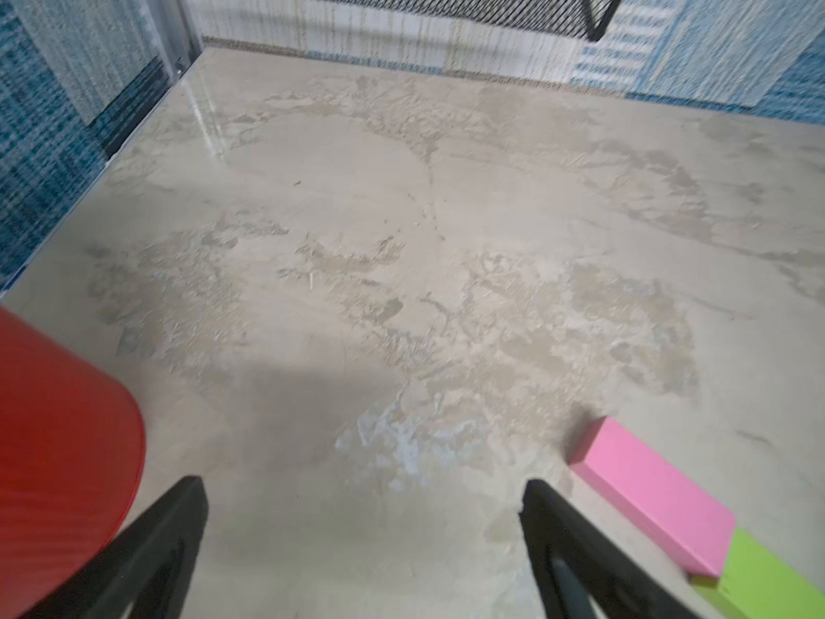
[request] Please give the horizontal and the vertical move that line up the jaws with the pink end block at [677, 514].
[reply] 5.1 inches right, 2.1 inches down
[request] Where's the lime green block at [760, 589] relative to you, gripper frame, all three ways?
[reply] 6.0 inches right, 2.6 inches down, 0.4 inches forward
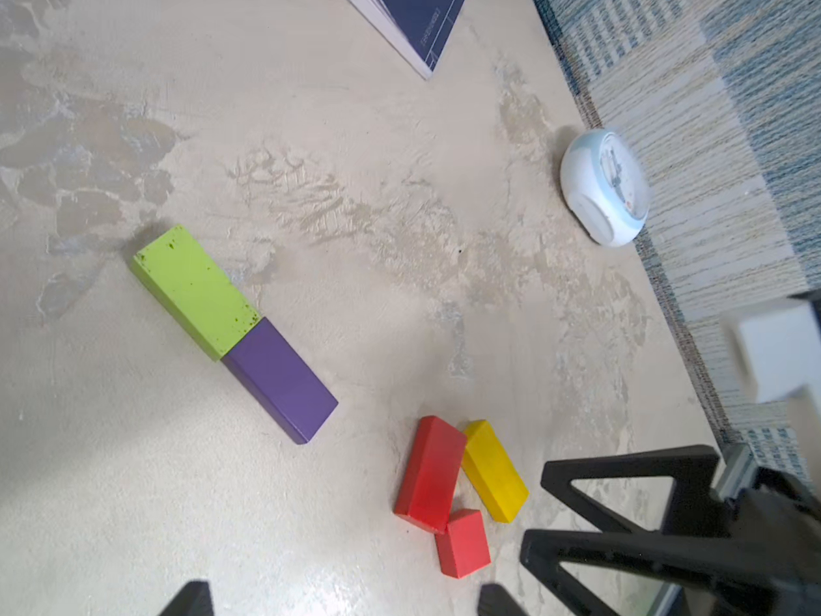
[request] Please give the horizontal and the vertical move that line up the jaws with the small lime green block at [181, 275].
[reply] 3.3 inches left, 1.0 inches up
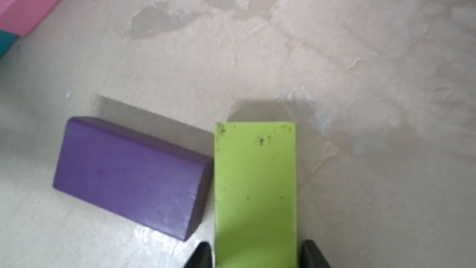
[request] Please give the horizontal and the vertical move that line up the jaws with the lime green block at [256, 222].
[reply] 0.0 inches left, 0.7 inches up
